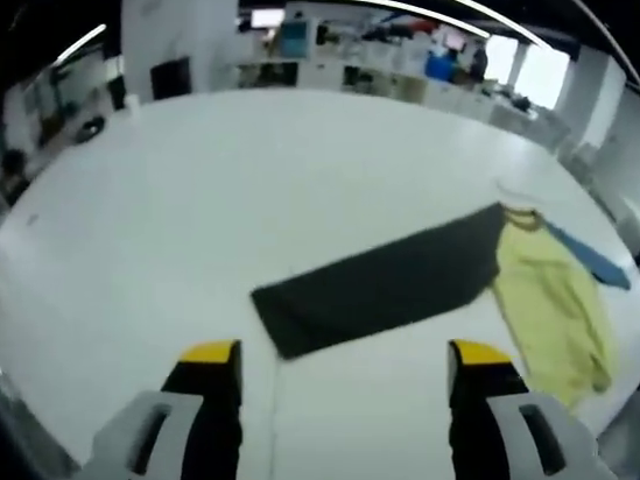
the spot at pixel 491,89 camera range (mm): 1815
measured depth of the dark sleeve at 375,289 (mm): 272
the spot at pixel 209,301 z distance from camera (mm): 251
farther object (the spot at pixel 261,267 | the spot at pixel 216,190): spot at pixel 216,190
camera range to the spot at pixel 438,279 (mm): 283
